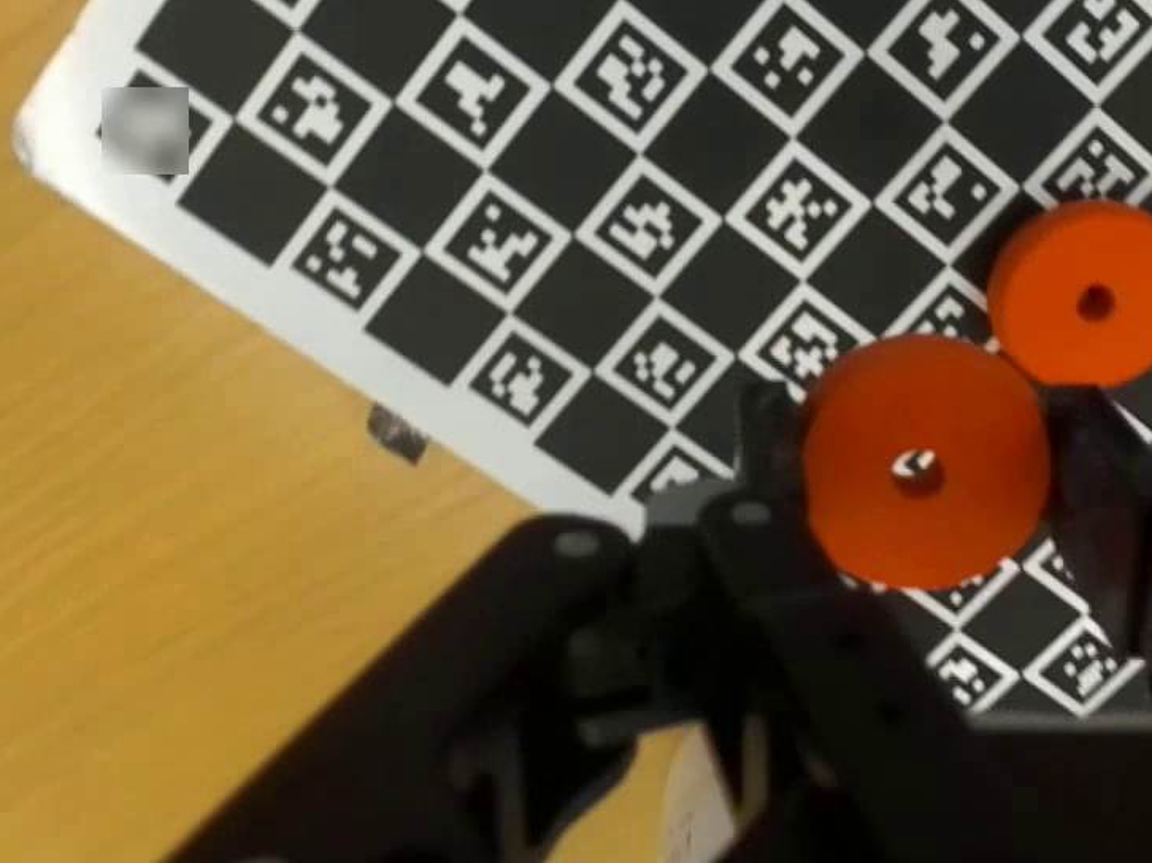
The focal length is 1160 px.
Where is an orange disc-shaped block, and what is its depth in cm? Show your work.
Location: (922, 448)
Edges: (925, 335), (925, 587)
Span in pixels = 587 - 335 = 252 px
Actual span ≈ 3.7 cm
Distance = focal length · actual span / span in pixels = 1160 · 3.7 / 252 = 17.0 cm
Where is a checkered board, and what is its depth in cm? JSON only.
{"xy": [654, 16], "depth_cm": 20.4}
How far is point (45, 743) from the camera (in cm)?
28.6
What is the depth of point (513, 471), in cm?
23.4
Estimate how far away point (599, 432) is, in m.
0.232
